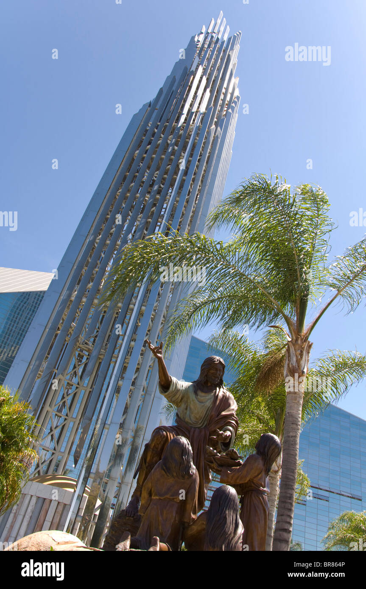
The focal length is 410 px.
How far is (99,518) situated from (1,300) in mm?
47751

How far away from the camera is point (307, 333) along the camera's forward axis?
8.04 meters

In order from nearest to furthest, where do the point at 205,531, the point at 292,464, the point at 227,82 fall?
the point at 205,531, the point at 292,464, the point at 227,82

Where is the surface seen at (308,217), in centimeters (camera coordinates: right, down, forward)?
(260, -159, 845)

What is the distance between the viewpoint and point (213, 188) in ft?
73.3

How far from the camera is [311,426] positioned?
62562 mm

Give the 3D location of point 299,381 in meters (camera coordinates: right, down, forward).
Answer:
(2.18, 1.64, 7.68)

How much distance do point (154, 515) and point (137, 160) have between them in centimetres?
2124

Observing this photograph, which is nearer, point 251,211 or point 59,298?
point 251,211

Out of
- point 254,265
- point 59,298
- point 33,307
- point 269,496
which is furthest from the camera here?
point 33,307

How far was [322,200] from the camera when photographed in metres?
8.58

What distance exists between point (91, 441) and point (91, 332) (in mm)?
4876

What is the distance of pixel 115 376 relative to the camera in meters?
15.6

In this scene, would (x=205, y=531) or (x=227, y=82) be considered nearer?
(x=205, y=531)

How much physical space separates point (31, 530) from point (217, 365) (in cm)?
1138

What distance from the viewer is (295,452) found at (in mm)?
7328

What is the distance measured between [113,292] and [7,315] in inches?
2088

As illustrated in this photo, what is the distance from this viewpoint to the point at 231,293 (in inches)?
342

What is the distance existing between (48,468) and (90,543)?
4035 mm

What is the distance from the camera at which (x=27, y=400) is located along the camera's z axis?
15.8 meters

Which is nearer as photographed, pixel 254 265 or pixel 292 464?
pixel 292 464

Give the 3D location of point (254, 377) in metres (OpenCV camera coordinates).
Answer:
(1.89, 2.20, 10.80)

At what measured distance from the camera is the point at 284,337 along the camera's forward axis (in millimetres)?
13266
